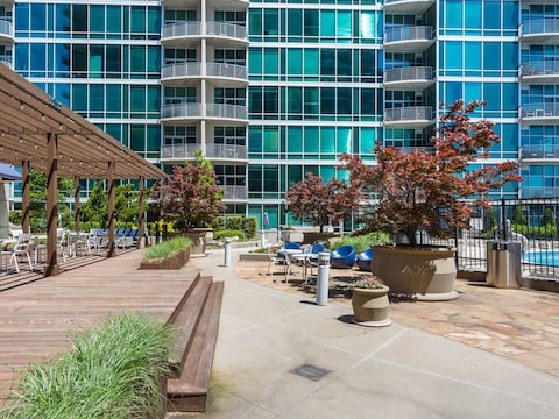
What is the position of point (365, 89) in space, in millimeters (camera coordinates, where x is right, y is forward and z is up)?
(7196, 33401, 10248)

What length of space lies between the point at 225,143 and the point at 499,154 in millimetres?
22128

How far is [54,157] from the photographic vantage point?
9.03m

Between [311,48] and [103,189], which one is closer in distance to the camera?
[103,189]

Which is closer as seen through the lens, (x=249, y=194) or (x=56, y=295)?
(x=56, y=295)

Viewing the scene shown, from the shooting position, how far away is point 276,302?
888 cm

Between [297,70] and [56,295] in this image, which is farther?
[297,70]

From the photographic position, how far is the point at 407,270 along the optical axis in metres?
9.38

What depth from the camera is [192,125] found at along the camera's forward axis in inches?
1239

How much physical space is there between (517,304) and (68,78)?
33.0 meters

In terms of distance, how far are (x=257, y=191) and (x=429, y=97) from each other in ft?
54.2

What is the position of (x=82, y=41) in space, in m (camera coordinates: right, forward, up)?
(-15.95, 30.11, 13.57)

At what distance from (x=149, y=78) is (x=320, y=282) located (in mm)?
28188

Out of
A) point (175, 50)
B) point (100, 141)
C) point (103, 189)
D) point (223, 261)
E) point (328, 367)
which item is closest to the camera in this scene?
point (328, 367)

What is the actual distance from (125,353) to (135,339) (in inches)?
13.9

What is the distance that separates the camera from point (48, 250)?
349 inches

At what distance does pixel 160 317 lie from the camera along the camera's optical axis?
205 inches

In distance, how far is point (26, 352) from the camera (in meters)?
3.95

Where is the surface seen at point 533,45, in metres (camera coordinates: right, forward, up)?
(20.60, 32.85, 13.33)

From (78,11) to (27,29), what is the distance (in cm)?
431

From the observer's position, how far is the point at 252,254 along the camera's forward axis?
16473 mm

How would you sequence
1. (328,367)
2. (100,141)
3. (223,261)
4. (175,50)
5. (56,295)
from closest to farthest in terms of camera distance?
(328,367)
(56,295)
(100,141)
(223,261)
(175,50)

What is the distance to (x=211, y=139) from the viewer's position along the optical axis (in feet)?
103
